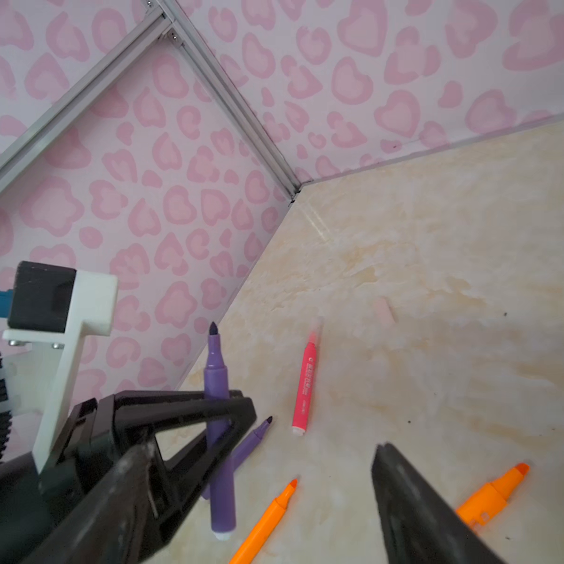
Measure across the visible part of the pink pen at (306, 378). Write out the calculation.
Physical span ≈ 14.2 cm
Edge pixels: (298, 435), (315, 319)
Apparent span = √((315 - 298)² + (435 - 319)²) = 117 px
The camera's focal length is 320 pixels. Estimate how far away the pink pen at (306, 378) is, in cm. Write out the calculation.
Depth = focal length × physical span / apparent span = 320 × 14.2 / 117 = 38.8 cm
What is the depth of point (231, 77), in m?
0.633
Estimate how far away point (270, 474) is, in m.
0.341
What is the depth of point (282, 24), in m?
0.498
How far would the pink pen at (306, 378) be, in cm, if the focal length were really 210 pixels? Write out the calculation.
Depth = focal length × physical span / apparent span = 210 × 14.2 / 117 = 25.5 cm
